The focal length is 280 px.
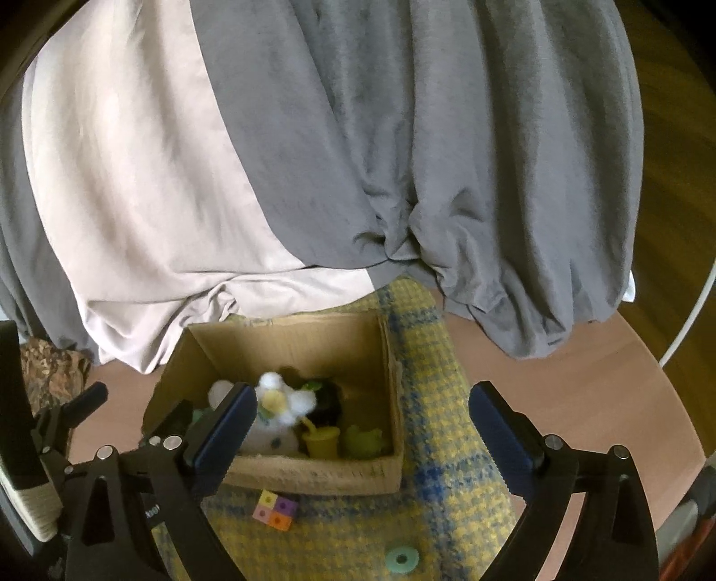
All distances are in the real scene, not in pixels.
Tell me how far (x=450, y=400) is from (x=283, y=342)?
227 millimetres

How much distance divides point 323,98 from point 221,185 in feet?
0.74

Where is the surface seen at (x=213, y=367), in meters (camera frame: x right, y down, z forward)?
(-0.195, 0.080, 0.323)

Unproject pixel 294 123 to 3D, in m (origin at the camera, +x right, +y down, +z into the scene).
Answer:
(-0.084, -0.232, 0.286)

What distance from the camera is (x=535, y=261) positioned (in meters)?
0.32

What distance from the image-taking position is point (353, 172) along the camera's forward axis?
1.133 feet

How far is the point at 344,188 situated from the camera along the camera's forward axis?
356 mm

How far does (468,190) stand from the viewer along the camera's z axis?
33.7 cm

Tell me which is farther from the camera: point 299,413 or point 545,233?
point 545,233

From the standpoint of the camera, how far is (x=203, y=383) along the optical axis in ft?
0.97

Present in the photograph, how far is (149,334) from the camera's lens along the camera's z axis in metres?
0.41

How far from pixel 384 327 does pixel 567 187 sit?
1.218ft

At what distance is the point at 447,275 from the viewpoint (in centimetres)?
47.3

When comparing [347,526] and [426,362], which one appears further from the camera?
[426,362]

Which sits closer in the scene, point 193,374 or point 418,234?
point 193,374

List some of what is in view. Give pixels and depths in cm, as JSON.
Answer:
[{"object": "light wooden floor", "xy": [582, 380], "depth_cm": 32.3}, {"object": "colourful cube", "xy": [279, 507], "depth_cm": 23.8}]

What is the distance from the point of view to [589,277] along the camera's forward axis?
0.37 meters

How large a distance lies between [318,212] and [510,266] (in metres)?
0.33
